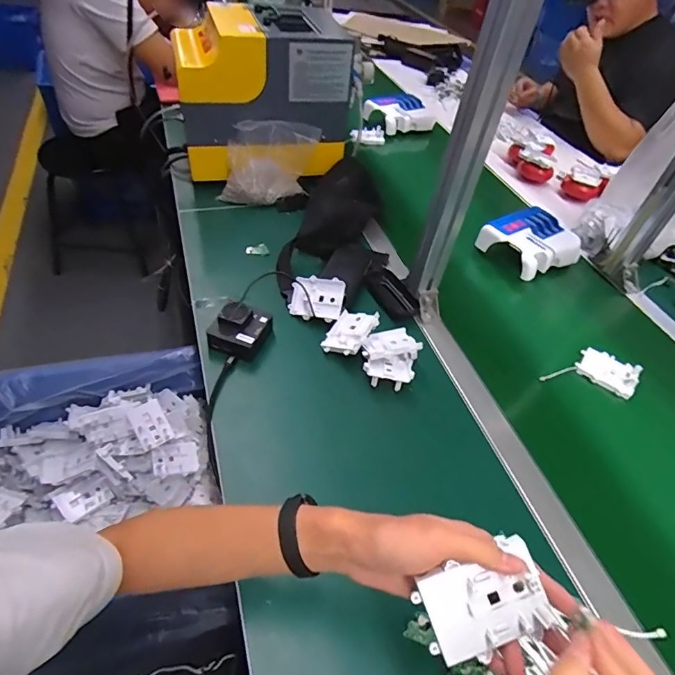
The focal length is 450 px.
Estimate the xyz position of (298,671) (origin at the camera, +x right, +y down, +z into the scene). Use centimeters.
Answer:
(-4.2, 35.5, 47.8)

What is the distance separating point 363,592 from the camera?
1.670 ft

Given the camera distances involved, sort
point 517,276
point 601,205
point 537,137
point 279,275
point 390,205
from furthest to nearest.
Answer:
1. point 390,205
2. point 537,137
3. point 601,205
4. point 517,276
5. point 279,275

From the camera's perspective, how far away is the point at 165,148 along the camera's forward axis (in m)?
0.931

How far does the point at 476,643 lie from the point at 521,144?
1.128 meters

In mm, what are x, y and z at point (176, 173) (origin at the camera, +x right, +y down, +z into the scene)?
(-350, -356, 976)

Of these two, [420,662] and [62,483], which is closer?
[420,662]

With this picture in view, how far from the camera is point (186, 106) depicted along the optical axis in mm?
794

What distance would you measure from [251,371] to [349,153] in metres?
0.564

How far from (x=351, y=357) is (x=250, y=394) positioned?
15.1 cm

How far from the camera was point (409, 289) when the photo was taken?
0.735 meters

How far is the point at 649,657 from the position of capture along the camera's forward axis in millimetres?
451

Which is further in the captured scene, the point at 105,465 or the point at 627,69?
the point at 627,69

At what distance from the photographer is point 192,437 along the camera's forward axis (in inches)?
33.44

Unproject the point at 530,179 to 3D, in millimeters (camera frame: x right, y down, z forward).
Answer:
(464, -379, 1077)

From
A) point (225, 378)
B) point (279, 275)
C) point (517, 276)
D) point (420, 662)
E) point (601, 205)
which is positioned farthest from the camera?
point (601, 205)

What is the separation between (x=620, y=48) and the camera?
1178mm

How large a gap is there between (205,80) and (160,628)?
0.876 metres

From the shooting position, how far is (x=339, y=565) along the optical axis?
337 millimetres

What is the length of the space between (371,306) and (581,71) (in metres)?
0.936

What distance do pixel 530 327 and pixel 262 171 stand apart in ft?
2.035

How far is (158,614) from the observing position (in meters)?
0.665

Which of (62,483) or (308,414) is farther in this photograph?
(62,483)
